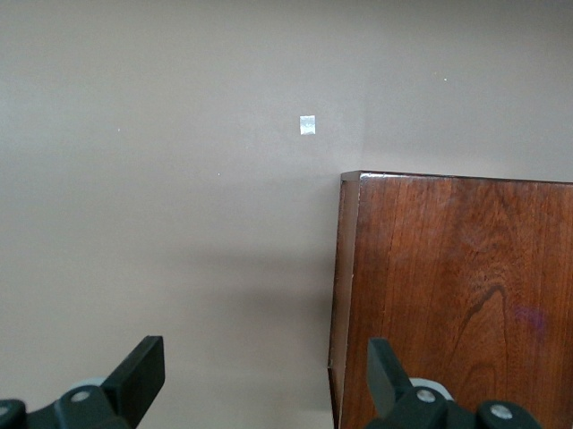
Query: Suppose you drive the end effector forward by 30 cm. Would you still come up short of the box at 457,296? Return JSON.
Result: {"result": false}
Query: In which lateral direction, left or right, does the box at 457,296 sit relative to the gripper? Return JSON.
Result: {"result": "right"}
